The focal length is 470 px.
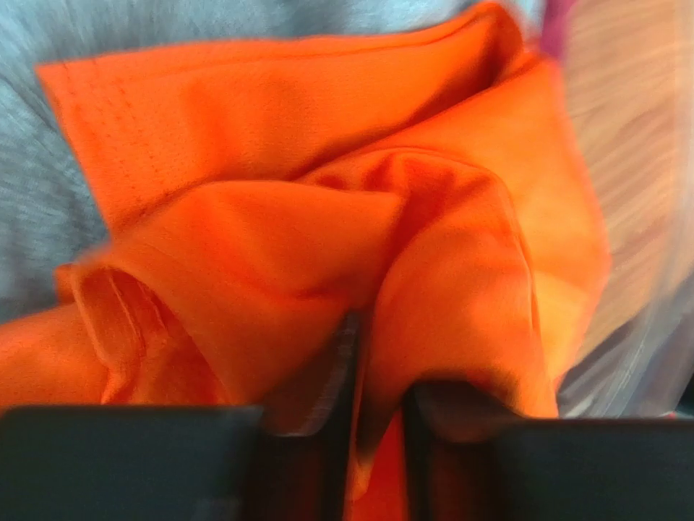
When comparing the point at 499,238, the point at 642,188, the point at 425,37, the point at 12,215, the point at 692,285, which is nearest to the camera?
the point at 499,238

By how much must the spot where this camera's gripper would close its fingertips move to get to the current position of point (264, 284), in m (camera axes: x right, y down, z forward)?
(-0.034, -0.013, -0.010)

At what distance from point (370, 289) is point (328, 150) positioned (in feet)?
0.218

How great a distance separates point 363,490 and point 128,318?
83 millimetres

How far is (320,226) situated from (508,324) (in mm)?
63

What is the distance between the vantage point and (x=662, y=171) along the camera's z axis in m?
0.374

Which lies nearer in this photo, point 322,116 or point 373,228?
point 373,228

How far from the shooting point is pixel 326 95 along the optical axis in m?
0.177

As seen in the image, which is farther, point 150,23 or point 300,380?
point 150,23

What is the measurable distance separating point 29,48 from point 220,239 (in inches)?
3.93

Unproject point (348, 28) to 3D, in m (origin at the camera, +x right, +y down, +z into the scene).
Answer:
(0.001, -0.105, 0.213)

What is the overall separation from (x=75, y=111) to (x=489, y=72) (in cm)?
16.3

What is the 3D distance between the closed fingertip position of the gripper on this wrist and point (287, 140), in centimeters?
7.6

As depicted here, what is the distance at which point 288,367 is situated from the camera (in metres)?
0.130

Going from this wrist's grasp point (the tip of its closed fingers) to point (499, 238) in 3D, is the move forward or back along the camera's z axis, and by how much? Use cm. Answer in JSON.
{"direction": "back", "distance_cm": 2.3}

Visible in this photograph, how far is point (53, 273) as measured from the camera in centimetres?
17.6

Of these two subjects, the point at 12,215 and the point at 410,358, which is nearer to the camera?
the point at 410,358

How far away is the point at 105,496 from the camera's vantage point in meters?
0.031

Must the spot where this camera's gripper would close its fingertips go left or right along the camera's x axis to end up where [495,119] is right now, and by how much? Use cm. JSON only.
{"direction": "right", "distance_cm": 4.3}

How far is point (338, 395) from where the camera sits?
0.283 ft

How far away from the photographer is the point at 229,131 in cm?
16.7

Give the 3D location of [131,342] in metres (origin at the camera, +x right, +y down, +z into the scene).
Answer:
(-0.063, 0.024, 0.142)

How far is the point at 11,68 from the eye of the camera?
0.164m

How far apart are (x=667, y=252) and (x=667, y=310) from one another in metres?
0.061

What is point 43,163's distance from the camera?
17.1cm

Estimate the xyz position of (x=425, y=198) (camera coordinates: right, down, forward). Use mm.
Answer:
(25, -19, 147)

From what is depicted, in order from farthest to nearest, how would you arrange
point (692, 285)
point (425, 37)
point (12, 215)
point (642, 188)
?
point (692, 285)
point (642, 188)
point (425, 37)
point (12, 215)
